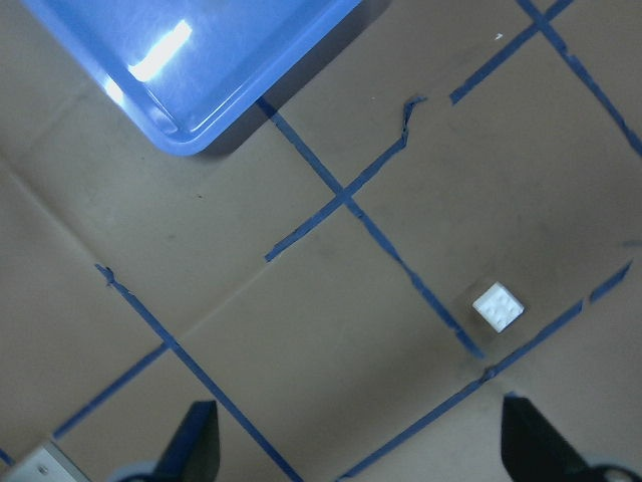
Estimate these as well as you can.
From the tips of the fingers, how far is it to the tiny white square plastic brick? Use a full sentence.
The separation between the fingertips and the tiny white square plastic brick measures 0.336 meters.
